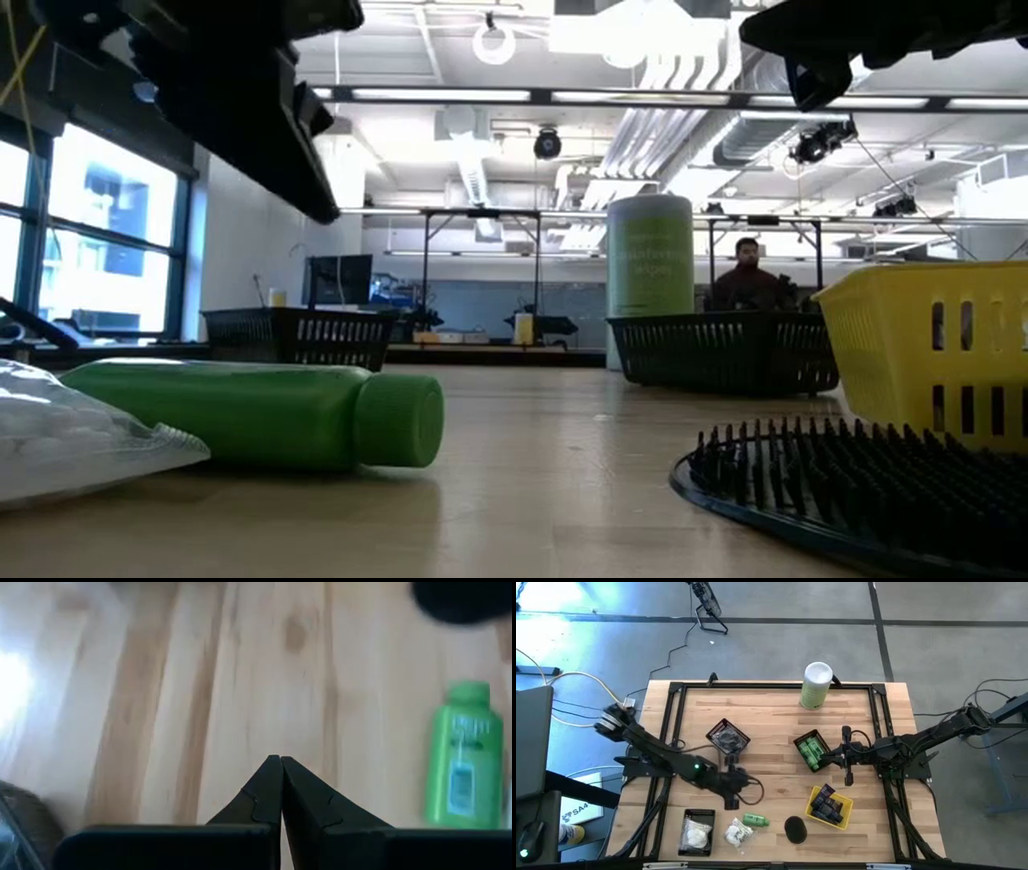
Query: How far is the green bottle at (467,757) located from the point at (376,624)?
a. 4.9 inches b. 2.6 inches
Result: a
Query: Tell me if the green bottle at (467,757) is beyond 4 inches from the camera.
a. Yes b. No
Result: a
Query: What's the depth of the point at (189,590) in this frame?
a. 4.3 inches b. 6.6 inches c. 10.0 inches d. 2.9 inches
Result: c
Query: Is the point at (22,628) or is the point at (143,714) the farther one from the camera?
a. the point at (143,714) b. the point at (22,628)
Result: b
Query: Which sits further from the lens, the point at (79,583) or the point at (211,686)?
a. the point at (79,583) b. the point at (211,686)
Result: a
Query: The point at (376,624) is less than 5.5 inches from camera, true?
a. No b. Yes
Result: a
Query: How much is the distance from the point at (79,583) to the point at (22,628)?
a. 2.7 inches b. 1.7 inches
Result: a
